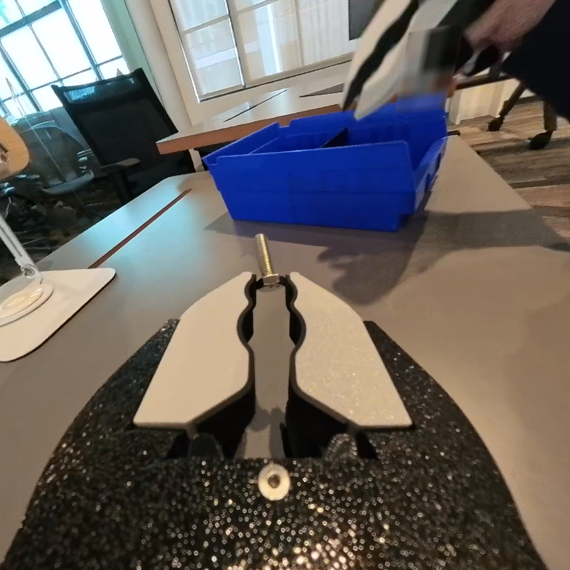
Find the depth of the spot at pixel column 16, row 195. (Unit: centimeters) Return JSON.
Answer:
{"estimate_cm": 268.3}
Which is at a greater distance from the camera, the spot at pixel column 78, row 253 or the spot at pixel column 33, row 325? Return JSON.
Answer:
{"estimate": "spot at pixel column 78, row 253"}
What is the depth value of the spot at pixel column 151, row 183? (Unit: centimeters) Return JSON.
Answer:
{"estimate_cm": 135.5}
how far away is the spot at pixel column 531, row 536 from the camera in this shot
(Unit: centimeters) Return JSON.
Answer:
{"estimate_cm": 11.9}
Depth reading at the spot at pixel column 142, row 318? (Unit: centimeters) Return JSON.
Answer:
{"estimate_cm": 29.1}
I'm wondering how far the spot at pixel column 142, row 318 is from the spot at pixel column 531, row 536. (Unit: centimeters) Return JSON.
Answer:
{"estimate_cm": 32.5}
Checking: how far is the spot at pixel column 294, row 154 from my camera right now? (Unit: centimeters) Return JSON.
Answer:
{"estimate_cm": 32.0}
